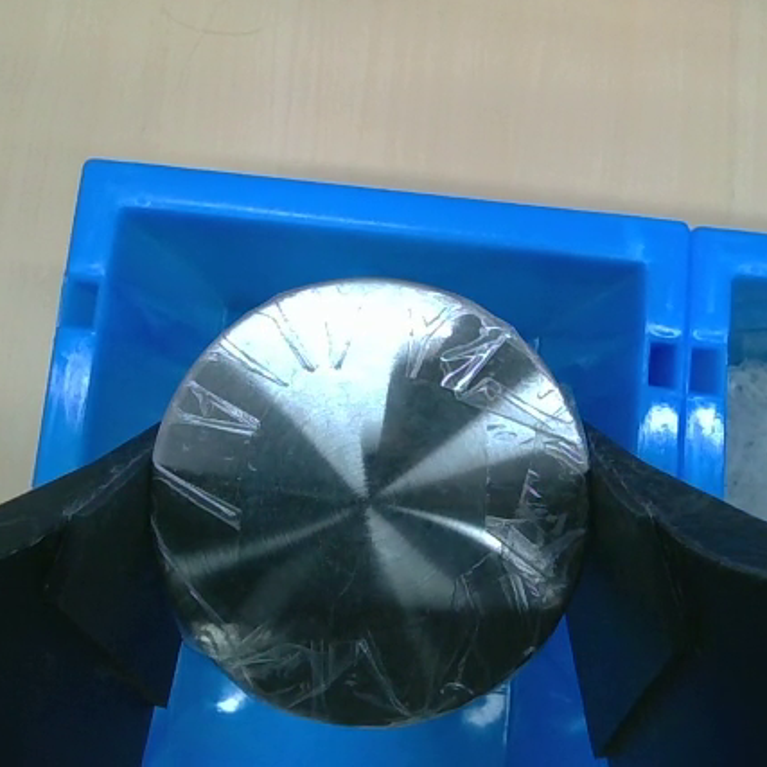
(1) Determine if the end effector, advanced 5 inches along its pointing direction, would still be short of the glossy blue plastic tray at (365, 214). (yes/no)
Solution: No.
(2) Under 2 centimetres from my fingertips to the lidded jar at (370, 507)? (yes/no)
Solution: No.
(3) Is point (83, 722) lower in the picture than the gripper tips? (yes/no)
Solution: Yes.
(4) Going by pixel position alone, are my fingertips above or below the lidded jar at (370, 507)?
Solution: Above.
